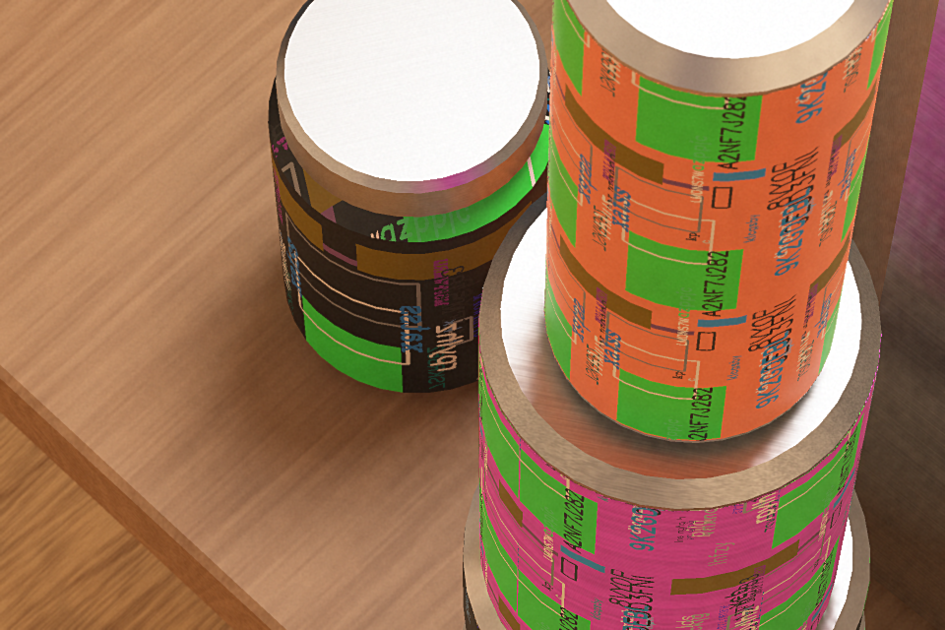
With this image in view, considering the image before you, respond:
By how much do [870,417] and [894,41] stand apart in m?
0.10

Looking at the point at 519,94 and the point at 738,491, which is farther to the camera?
the point at 519,94

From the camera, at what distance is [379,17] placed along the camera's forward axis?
890 mm

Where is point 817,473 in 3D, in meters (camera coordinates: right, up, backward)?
(0.063, -0.029, -0.729)

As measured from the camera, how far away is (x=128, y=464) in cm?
95.6

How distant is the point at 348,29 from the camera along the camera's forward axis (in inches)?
34.99

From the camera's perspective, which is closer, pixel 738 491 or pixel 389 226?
pixel 738 491

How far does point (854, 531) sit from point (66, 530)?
1.03 metres

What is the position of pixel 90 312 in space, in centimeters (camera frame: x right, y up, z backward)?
(-9.3, 0.1, -97.4)

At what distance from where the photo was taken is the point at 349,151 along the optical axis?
87.5cm

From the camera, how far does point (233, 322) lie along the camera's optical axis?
38.28 inches

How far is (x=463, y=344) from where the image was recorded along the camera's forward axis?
0.94 meters

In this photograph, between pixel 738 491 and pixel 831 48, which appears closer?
pixel 831 48

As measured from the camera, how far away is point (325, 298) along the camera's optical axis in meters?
0.93

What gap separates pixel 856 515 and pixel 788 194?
0.691 feet

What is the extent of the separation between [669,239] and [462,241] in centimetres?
24.5

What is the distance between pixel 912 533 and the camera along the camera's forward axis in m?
0.90

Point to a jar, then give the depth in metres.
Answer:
(404, 176), 0.872 metres
